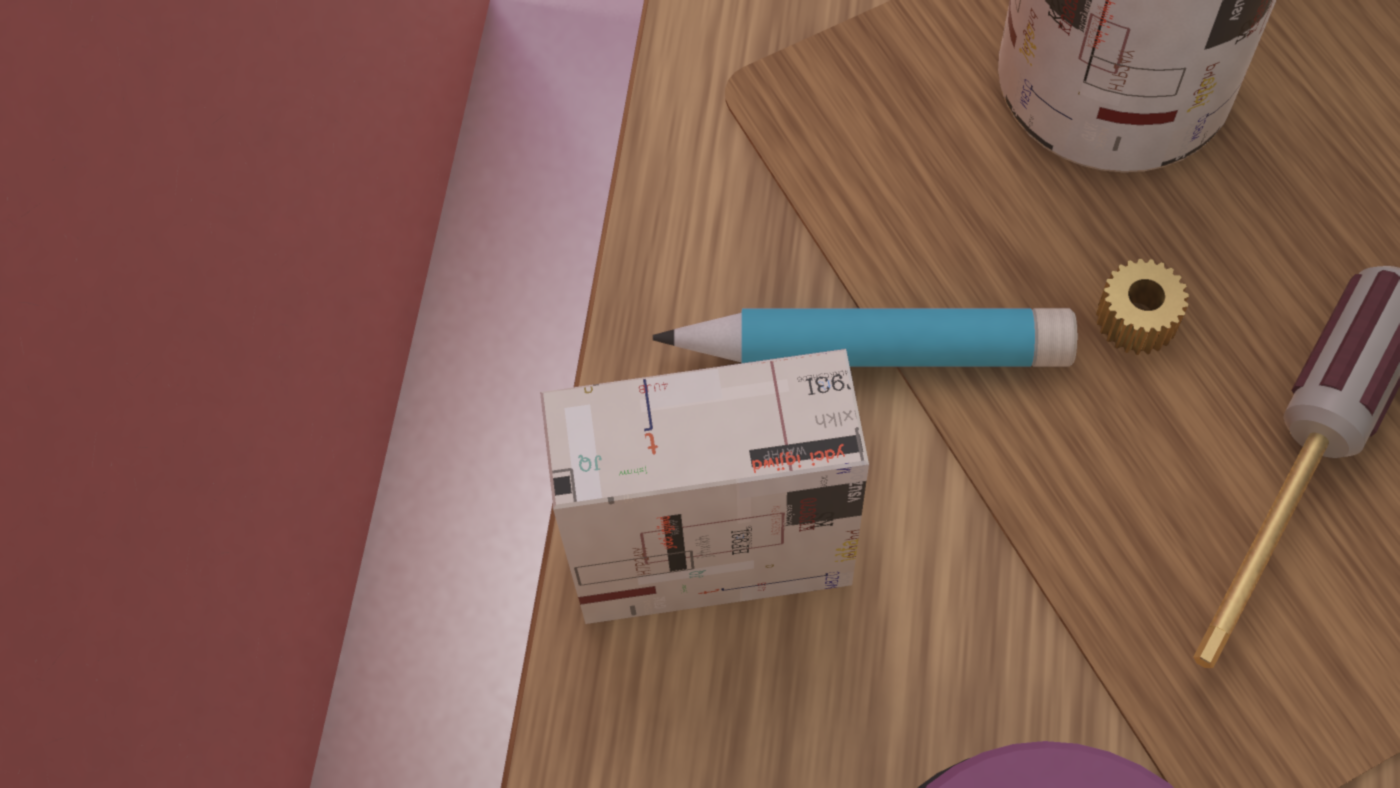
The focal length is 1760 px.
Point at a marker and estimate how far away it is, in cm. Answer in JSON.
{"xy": [890, 336], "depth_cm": 50.5}
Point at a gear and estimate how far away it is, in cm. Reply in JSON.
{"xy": [1146, 292], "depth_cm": 51.9}
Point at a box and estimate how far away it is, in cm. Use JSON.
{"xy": [708, 484], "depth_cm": 41.4}
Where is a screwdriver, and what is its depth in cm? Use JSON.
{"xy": [1326, 418], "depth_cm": 48.4}
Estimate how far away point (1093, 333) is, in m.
0.522
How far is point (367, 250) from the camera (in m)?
1.103
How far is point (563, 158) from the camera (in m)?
1.300
